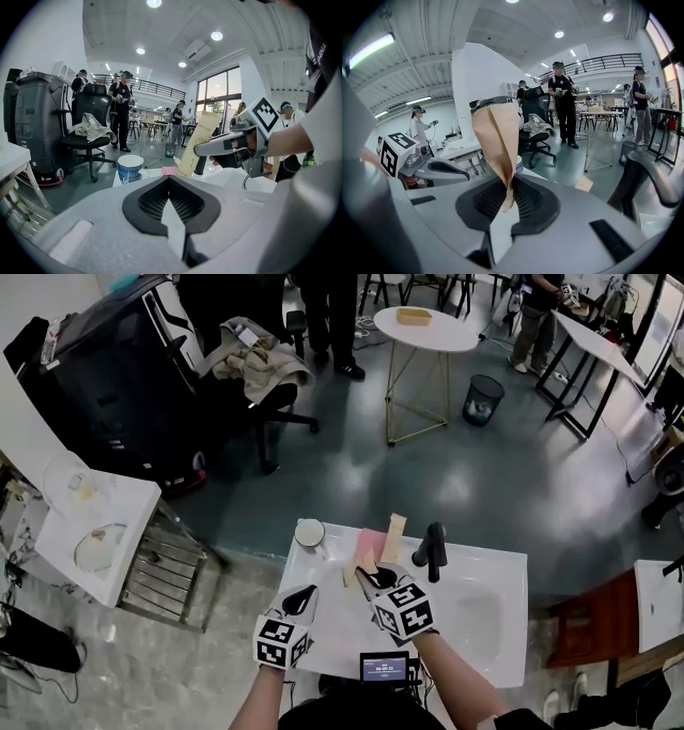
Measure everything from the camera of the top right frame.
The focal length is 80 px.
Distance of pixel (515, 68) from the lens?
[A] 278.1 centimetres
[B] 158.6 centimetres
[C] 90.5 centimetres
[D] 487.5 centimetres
A

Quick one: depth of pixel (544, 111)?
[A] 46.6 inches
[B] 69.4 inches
A

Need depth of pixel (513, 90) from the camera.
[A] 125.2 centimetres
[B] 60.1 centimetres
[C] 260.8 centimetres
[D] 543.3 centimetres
C

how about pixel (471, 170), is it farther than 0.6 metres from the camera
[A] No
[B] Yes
B

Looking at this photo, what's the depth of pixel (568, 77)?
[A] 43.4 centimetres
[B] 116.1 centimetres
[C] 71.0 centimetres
B

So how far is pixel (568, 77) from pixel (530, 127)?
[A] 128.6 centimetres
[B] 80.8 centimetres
A

